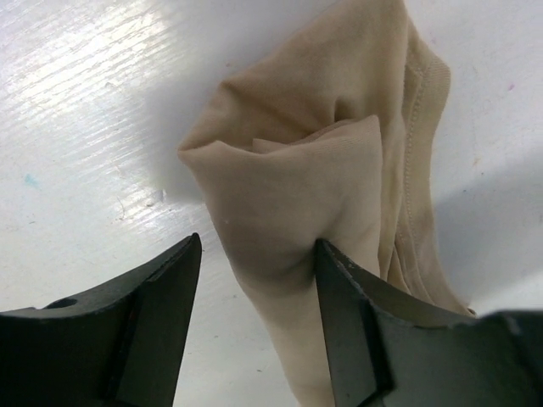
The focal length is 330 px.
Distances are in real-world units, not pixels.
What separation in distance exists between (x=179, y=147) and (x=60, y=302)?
87 millimetres

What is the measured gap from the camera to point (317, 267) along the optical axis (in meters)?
0.14

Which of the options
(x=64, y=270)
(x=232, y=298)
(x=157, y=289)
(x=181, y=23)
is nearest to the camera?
(x=157, y=289)

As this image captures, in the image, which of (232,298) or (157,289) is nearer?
(157,289)

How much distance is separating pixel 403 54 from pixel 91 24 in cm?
12.8

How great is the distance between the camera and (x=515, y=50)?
16.1 cm

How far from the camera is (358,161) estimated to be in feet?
0.45

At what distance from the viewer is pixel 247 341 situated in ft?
0.74

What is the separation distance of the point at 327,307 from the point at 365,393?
4.5 centimetres

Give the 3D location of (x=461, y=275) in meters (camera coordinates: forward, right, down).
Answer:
(0.233, 0.136, 0.050)

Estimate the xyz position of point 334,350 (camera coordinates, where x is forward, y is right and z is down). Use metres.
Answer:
(0.105, 0.020, 0.046)

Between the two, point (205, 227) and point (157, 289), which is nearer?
point (157, 289)

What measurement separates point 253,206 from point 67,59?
9.4 cm

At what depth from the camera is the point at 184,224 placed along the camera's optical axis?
17.4 cm

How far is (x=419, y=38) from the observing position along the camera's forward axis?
0.15 meters

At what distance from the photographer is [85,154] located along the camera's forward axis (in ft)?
0.49

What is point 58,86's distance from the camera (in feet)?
0.44
